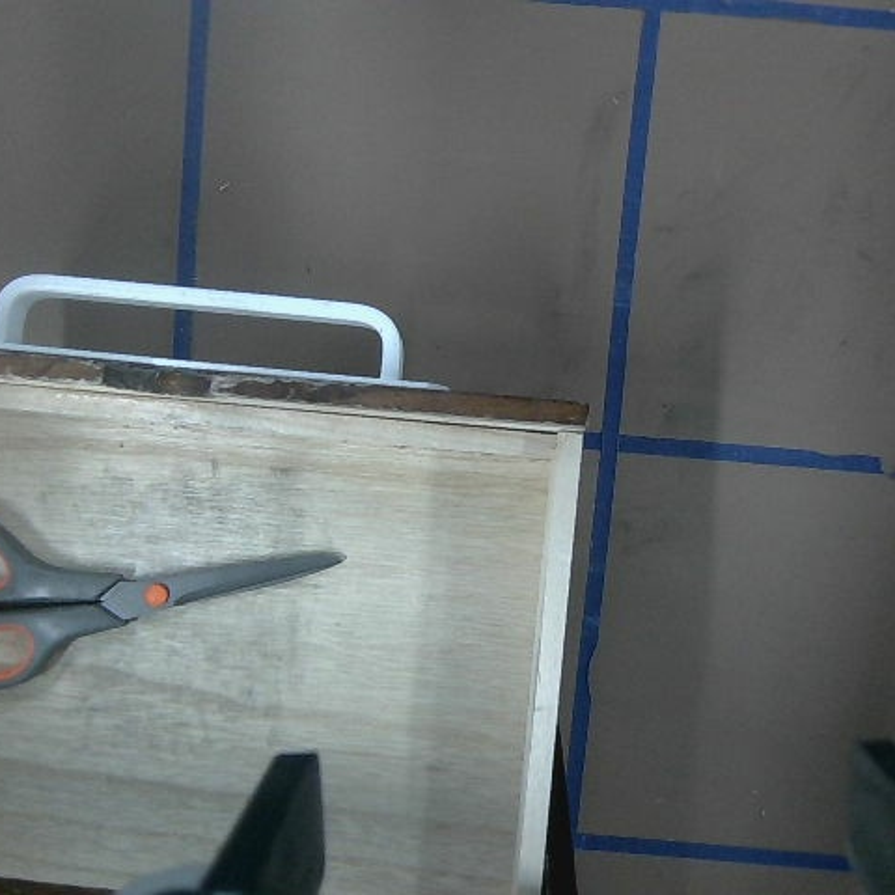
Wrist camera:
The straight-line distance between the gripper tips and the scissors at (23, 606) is 30.8 centimeters.
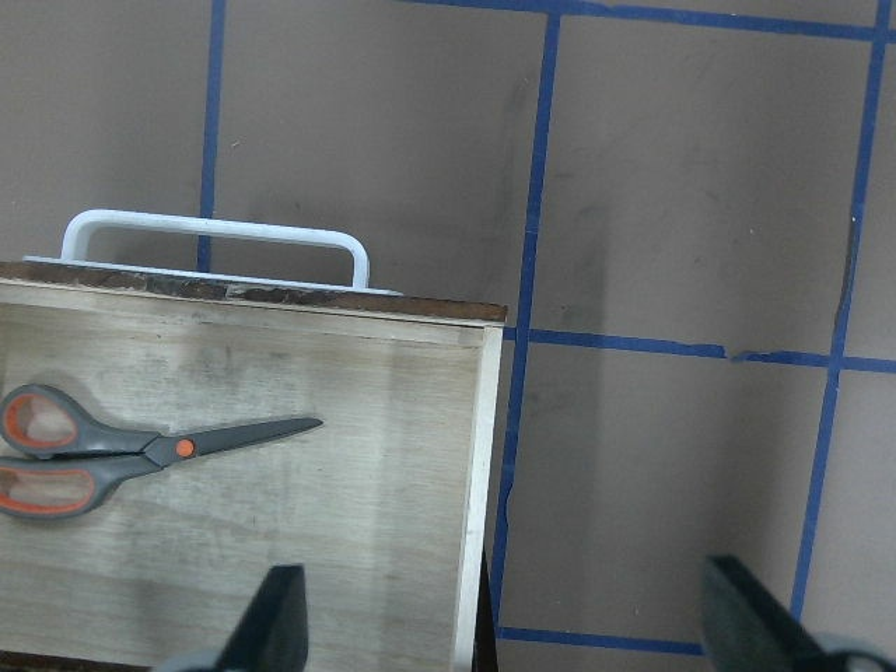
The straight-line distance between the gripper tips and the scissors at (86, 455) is 31.1 centimeters.
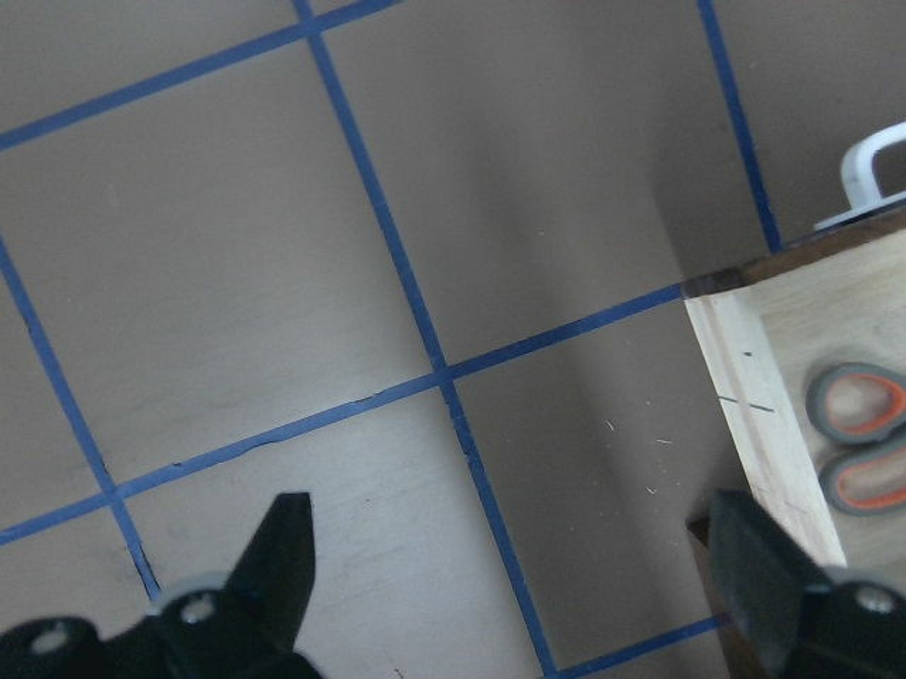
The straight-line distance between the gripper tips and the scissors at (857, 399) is 25.7 centimeters.
